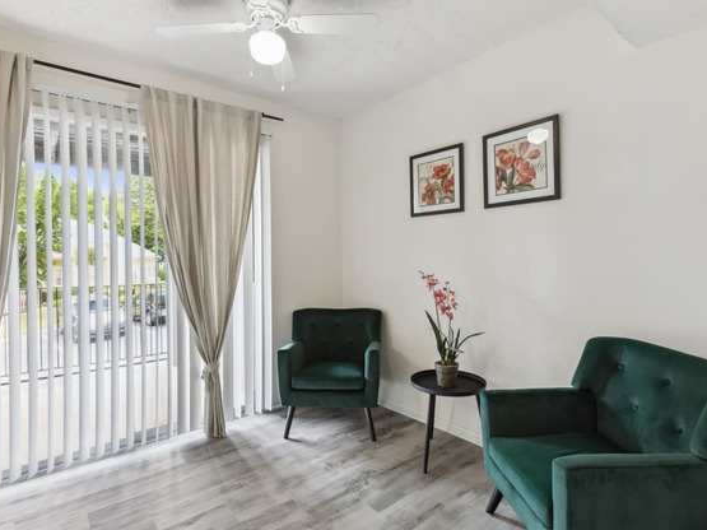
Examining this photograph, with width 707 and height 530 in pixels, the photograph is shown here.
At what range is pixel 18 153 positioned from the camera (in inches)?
81.2

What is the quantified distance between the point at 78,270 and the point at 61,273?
0.28 ft

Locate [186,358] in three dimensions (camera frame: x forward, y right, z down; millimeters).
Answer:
(2757, -1213, 678)

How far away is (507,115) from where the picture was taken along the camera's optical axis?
2502 mm

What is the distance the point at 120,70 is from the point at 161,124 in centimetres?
43

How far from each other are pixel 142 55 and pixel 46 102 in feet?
2.12

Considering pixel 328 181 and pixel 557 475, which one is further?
pixel 328 181

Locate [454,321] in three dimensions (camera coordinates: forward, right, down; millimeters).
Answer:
(2823, 723, 410)

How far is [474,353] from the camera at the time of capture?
2702 millimetres

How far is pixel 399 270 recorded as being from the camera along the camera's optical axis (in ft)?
10.6

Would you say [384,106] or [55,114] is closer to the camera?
[55,114]

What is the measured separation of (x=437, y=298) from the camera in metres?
2.72

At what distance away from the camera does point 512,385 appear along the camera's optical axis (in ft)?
8.17

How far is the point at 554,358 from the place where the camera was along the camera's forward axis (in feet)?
7.55

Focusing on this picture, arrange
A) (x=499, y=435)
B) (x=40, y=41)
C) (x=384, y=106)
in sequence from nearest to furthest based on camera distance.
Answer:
(x=499, y=435), (x=40, y=41), (x=384, y=106)

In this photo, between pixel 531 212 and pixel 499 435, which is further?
pixel 531 212

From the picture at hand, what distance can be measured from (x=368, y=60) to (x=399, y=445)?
2639 millimetres

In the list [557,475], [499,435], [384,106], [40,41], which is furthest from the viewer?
[384,106]

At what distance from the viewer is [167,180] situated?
8.43ft

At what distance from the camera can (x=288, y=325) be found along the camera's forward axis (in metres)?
3.37

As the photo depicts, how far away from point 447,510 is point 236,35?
114 inches

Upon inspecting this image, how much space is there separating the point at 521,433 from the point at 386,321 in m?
1.59

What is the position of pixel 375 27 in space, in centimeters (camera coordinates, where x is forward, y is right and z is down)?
(180, 10, -110)
